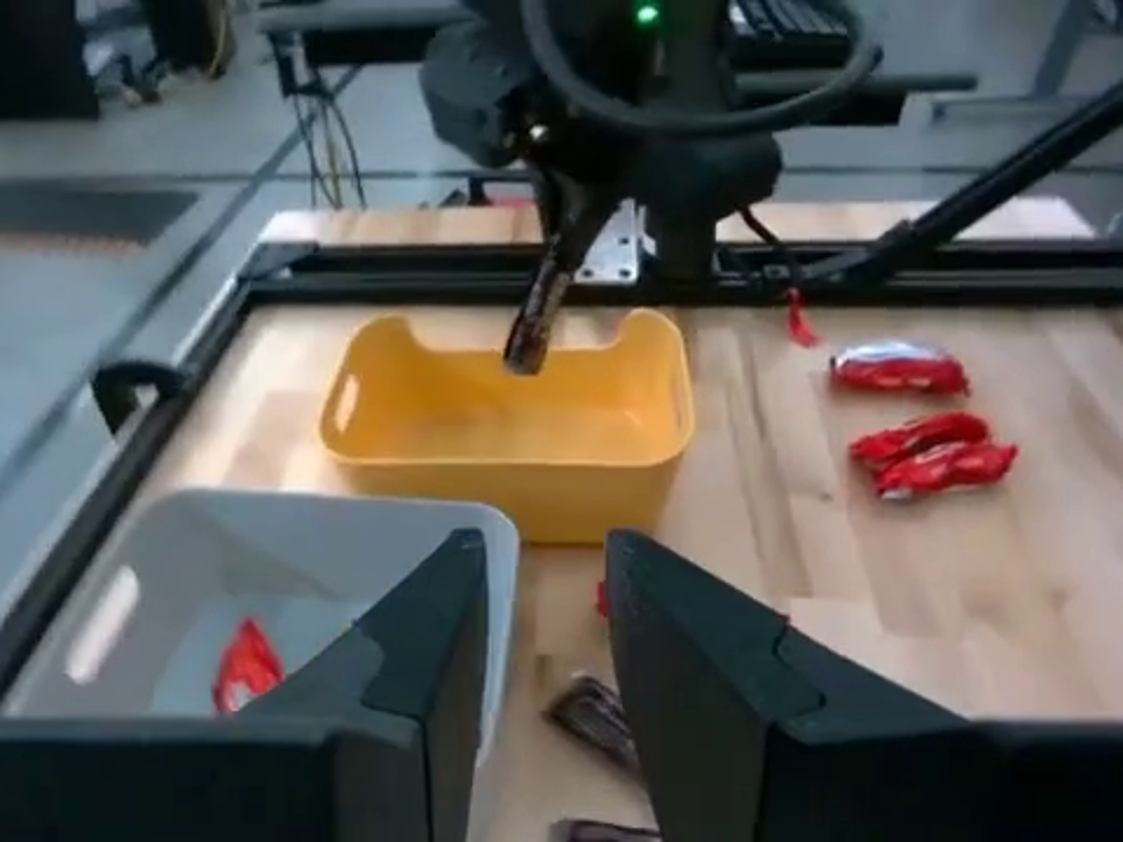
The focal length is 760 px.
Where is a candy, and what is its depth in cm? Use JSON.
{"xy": [965, 464], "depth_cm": 43.6}
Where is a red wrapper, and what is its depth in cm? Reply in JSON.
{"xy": [885, 445], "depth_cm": 45.3}
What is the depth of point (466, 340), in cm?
60.1
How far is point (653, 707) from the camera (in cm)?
8.5
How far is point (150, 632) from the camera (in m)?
0.383
